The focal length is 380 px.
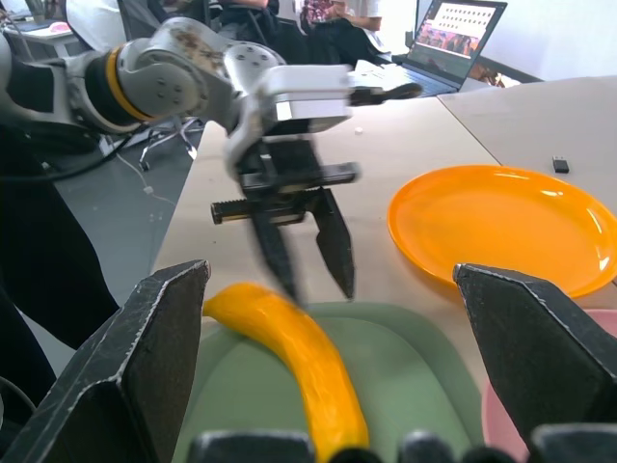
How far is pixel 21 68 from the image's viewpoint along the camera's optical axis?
28.8 cm

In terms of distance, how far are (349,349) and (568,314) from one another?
22.0 centimetres

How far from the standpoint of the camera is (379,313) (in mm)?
298

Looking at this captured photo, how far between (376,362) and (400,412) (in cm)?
3.7

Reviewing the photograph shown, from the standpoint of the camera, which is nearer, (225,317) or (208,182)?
(225,317)

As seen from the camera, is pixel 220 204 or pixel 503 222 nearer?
pixel 220 204

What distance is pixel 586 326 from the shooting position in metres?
0.07

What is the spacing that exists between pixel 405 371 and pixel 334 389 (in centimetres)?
5.9

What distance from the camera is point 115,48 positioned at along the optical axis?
29.3cm

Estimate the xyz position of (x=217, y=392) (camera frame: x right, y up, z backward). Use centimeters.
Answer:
(-5.9, -10.9, -25.7)

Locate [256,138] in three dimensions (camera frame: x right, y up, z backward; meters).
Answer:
(-0.029, 0.057, -0.234)

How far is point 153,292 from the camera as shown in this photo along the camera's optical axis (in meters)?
0.07

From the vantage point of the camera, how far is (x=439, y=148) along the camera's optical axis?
0.52 metres

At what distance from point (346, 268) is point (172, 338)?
19.5 cm

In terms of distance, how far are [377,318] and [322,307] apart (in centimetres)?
4.4

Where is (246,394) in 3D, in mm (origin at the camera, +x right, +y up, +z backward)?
(-38, -109, -254)

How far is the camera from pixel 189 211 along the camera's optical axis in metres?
0.44

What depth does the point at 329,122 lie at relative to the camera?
0.693 feet

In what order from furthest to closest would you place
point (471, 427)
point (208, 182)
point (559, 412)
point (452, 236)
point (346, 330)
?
point (208, 182)
point (452, 236)
point (346, 330)
point (471, 427)
point (559, 412)

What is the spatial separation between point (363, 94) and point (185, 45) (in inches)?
5.83

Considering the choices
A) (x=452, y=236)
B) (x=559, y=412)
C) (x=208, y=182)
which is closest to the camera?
(x=559, y=412)

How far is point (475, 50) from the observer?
1.08 m

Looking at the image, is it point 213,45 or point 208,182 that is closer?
point 213,45
